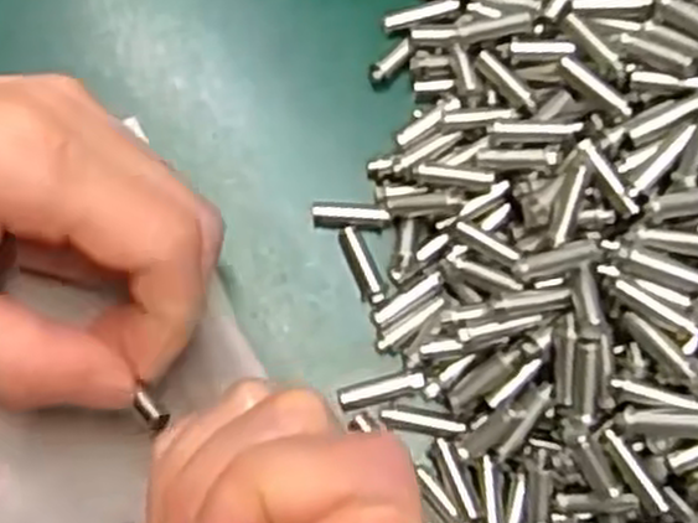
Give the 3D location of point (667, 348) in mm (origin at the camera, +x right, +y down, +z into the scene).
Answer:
(70, 19, 219)

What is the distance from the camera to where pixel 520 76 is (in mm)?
250

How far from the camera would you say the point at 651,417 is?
219 mm

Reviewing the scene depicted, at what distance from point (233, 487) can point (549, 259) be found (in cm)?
10.8

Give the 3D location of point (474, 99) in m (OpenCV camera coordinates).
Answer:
(0.032, -0.042, 0.251)

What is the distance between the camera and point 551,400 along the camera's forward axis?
23.2 cm

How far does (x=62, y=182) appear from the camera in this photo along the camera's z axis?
0.614 ft

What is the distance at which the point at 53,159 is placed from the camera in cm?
18.7

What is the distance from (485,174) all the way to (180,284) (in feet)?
0.284

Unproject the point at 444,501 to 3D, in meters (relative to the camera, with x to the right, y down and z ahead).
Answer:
(0.023, 0.058, 0.238)

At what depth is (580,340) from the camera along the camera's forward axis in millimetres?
222

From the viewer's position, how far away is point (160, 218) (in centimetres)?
19.6

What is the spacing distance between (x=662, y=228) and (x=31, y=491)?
0.164m

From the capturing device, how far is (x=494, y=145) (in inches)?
9.61

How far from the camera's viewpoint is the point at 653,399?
22.0cm
